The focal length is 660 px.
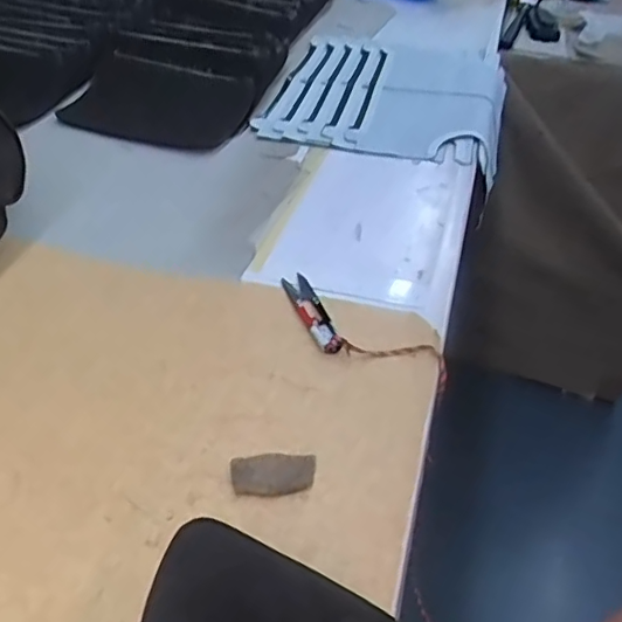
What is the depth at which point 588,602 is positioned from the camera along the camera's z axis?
68.46 inches

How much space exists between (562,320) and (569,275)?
0.622 feet

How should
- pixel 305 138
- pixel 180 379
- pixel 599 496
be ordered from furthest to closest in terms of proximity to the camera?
1. pixel 599 496
2. pixel 305 138
3. pixel 180 379

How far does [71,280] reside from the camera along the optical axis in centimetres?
58.4

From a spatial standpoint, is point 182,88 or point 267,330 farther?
point 182,88

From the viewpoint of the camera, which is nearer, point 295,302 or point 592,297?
point 295,302

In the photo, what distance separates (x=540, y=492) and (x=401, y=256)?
4.164 ft

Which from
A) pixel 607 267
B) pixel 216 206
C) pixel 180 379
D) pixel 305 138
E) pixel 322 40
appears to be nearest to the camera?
pixel 180 379

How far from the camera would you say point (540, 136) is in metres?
1.07

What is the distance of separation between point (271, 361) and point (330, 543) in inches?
6.14

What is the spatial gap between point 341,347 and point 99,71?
581 millimetres

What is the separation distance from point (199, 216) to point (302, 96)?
0.937 ft

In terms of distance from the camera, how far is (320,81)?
0.94 meters

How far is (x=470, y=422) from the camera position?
62.06 inches

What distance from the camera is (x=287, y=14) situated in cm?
104.8

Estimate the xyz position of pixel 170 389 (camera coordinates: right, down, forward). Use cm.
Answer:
(-10.8, 6.0, 50.1)

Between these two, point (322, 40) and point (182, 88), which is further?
point (322, 40)

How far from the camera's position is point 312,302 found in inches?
22.29

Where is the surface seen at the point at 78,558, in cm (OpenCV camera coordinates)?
(-13.9, 14.8, 39.3)

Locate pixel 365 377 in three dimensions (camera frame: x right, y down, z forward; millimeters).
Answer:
(42, 51, 507)

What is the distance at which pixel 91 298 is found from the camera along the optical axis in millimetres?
569

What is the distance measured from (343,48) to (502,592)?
1.41m

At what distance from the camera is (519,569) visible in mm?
1714
